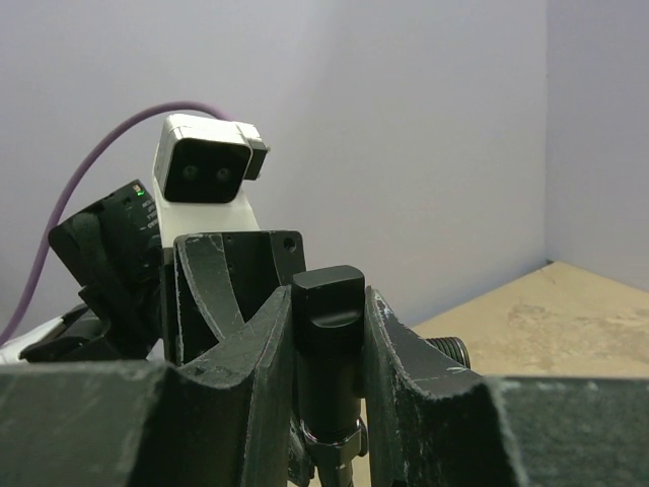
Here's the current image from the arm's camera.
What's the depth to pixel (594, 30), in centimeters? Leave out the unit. 65.4
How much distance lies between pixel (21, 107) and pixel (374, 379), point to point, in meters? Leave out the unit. 0.595
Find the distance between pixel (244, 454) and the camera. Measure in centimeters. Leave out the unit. 6.1
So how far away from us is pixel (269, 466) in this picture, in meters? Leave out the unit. 0.078
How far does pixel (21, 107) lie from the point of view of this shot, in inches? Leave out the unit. 19.2
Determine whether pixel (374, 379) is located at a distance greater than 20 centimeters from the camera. no
